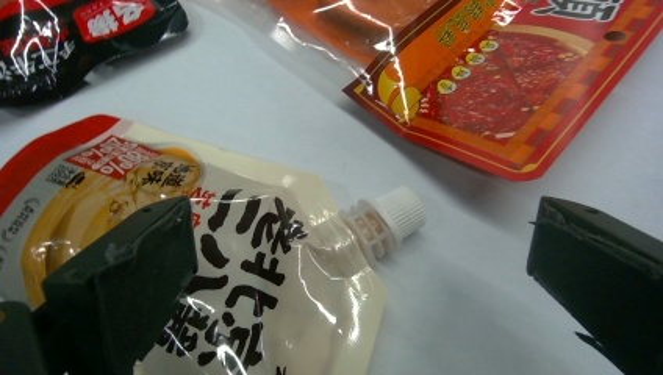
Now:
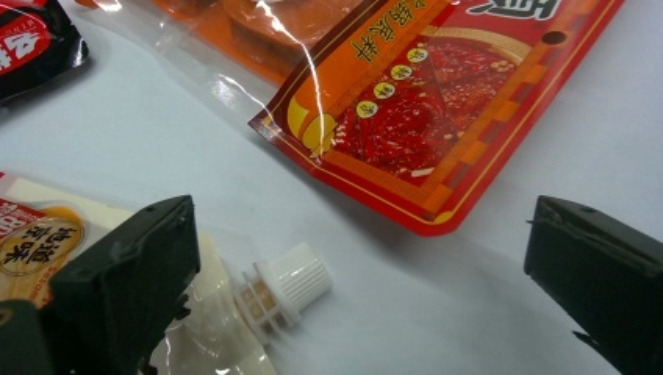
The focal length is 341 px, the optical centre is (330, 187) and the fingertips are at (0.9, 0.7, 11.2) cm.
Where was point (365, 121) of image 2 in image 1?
[445, 95]
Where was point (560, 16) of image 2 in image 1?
[619, 19]
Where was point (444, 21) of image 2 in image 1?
[512, 19]
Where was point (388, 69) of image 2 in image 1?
[463, 55]
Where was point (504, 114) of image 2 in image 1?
[574, 94]
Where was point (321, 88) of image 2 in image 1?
[408, 65]
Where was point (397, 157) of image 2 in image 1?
[481, 123]
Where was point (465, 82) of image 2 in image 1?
[535, 68]
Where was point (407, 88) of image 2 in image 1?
[482, 71]
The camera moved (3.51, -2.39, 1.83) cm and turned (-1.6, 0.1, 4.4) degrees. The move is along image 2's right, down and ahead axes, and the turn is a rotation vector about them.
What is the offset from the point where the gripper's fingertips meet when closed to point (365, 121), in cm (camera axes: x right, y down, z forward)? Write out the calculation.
In image 1: (445, 95)
Lens distortion: small
Without the rotation = (445, 95) rotated by (1.6, -0.1, -4.4) degrees = (437, 76)
Shift in x = 437 - 365 = 72 px
Pixels from centre = 437 - 330 = 107 px
Depth = (focal length * move right - pixels from centre * move ahead) / shift = (341 * 3.51 - 107 * 1.83) / 72 = (1196.91 - 195.81) / 72 = 1001.1 / 72 = 13.9 cm
Right of the camera = (x - centre x) * depth / focal length = (365 - 330) * 13.9 / 341 = 1.4 cm
Down from the camera = (y - centre y) * depth / focal length = (121 - 187) * 13.9 / 341 = -2.7 cm
From the fingertips = (right, down, depth) - fingertips = (1.4, -2.7, 13.9) - (0.9, 0.7, 11.2) = (0.5, -3.4, 2.7) cm
Would the fingertips close on that exact spot? no
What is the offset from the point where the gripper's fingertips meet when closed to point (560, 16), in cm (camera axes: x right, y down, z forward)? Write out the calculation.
In image 1: (619, 19)
Lens distortion: small
Without the rotation = (619, 19) rotated by (1.6, -0.1, -4.4) degrees = (608, -15)
Shift in x = 608 - 560 = 48 px
Pixels from centre = 608 - 330 = 278 px
Depth = (focal length * move right - pixels from centre * move ahead) / shift = (341 * 3.51 - 278 * 1.83) / 48 = (1196.91 - 508.74) / 48 = 688.17 / 48 = 14.3 cm
Right of the camera = (x - centre x) * depth / focal length = (560 - 330) * 14.3 / 341 = 9.6 cm
Down from the camera = (y - centre y) * depth / focal length = (16 - 187) * 14.3 / 341 = -7.2 cm
From the fingertips = (right, down, depth) - fingertips = (9.6, -7.2, 14.3) - (0.9, 0.7, 11.2) = (8.7, -7.9, 3.1) cm
Would the fingertips close on that exact spot? no
